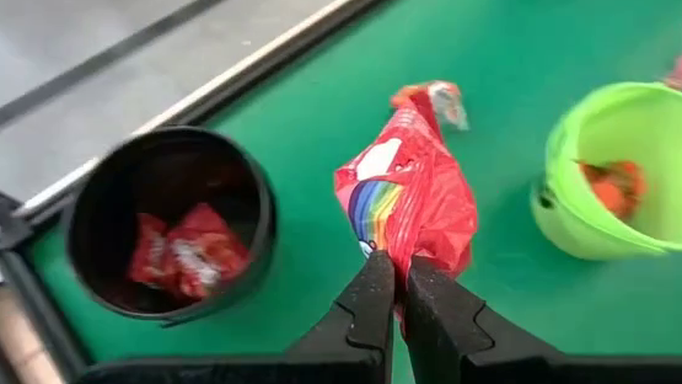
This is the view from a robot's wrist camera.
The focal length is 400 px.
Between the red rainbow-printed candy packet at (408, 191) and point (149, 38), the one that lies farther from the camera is point (149, 38).
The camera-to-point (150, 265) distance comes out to 338 mm.
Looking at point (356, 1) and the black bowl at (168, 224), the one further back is point (356, 1).
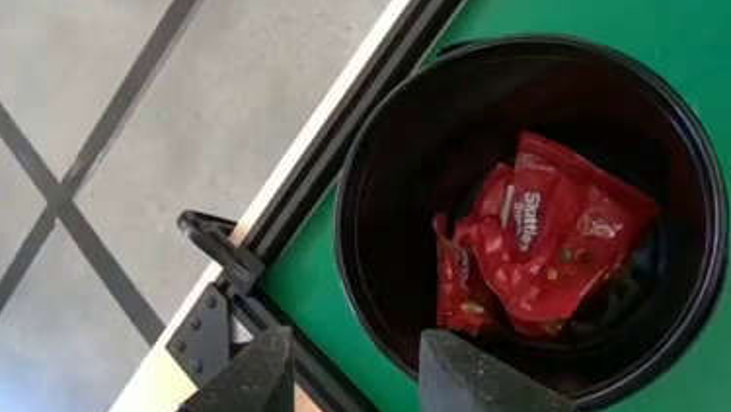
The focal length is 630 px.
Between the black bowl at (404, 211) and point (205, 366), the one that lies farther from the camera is point (205, 366).
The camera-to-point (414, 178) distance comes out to 318 mm.
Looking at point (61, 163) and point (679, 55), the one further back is point (61, 163).
